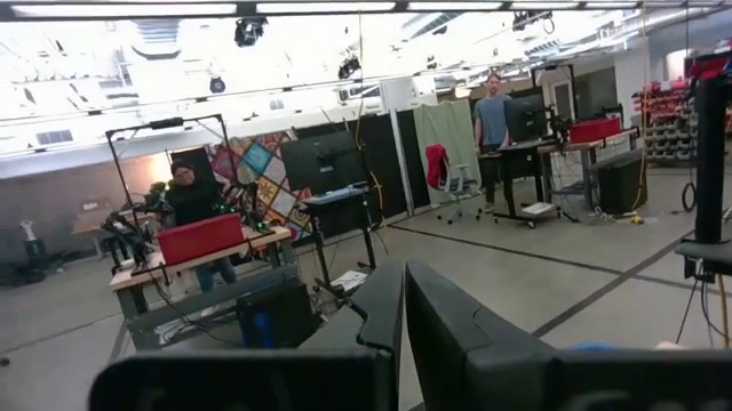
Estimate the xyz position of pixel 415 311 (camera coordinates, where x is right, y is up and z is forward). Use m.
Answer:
(0.011, -0.024, 0.087)

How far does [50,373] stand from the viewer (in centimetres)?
300.0

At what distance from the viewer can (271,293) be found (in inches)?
103.20

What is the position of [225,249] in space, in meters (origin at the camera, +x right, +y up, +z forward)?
(-0.996, -0.280, 2.568)

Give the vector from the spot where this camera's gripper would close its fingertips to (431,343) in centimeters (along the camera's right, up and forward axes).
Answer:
(0.3, -0.8, -3.5)

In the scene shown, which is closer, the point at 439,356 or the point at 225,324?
the point at 439,356

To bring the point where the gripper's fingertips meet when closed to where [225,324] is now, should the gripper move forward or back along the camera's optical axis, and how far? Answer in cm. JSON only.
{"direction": "forward", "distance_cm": 281.0}

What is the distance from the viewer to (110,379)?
0.116 feet

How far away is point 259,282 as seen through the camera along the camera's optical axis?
2.831 meters

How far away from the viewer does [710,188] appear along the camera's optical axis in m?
0.862

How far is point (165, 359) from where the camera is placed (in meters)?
0.034

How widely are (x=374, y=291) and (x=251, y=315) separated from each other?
2667 mm

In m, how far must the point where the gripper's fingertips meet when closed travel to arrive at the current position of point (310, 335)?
2.857

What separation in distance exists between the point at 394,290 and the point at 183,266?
2.673 m

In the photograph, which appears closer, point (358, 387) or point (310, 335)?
point (358, 387)

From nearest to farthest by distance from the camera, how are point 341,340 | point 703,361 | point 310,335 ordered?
point 703,361 → point 341,340 → point 310,335

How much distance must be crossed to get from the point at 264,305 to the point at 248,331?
200 millimetres

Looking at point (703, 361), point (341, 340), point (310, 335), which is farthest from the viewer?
point (310, 335)

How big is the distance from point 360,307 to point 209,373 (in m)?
0.040

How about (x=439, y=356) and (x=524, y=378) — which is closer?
(x=524, y=378)

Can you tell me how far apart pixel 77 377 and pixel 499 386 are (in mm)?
3866

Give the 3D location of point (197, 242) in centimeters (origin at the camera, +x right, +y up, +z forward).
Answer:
(-115.9, -22.5, 248.7)

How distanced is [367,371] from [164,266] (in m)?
2.765

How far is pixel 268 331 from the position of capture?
258.7cm

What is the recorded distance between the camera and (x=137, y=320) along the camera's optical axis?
246.0 centimetres

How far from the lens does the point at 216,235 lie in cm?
256.4

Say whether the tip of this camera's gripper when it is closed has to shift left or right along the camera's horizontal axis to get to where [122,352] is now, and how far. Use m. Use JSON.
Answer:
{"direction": "left", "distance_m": 2.132}
